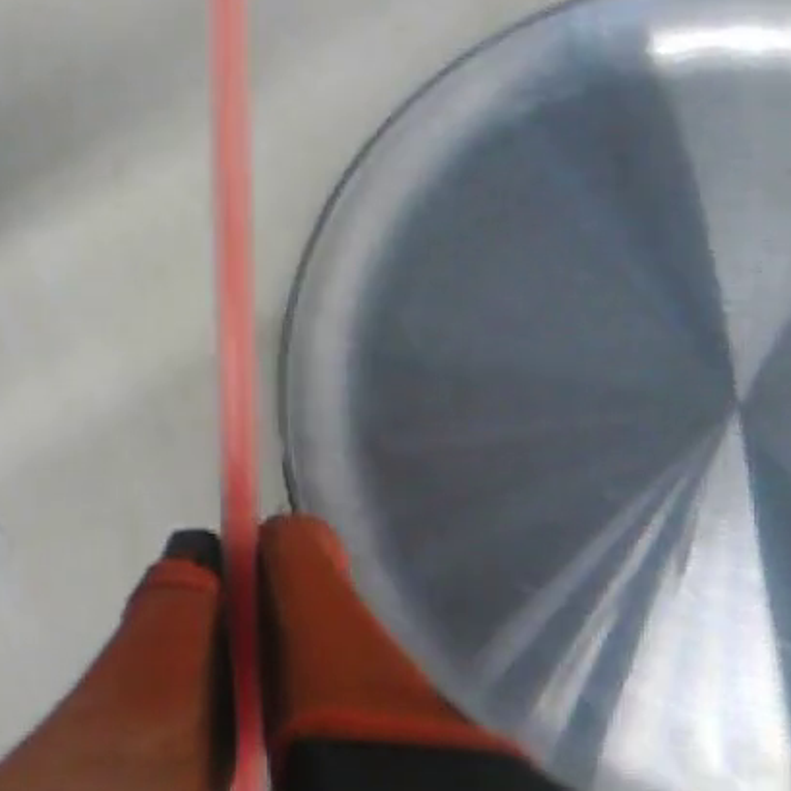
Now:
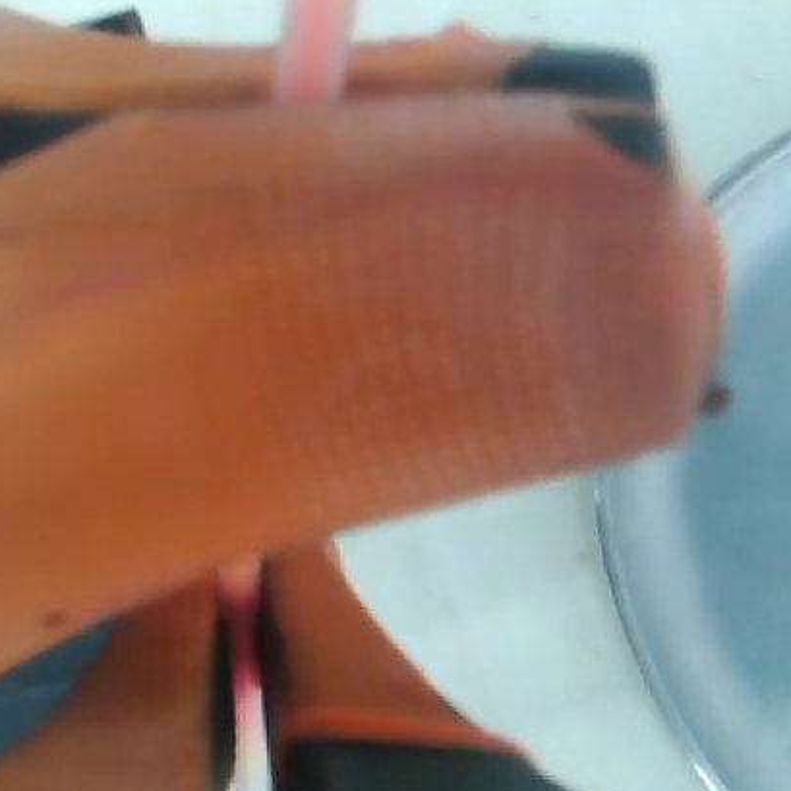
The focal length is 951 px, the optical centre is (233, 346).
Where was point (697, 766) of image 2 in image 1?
hidden
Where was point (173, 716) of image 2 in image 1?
on the gripper
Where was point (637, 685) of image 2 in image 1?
hidden
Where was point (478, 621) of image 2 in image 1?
hidden
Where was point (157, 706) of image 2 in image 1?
on the gripper
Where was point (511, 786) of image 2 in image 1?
on the gripper
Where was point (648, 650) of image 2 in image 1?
hidden
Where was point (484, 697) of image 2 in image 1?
hidden
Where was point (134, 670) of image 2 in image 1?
on the gripper
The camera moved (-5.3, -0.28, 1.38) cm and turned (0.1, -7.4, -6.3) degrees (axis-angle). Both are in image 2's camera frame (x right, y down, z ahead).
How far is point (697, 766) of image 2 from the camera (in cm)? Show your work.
Match in image 1: hidden, so can't triangulate
Depth by eye ≈ 24.7 cm
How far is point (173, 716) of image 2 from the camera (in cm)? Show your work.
Match in image 1: it moves with the camera, so can't triangulate
Depth by eye ≈ 7.5 cm
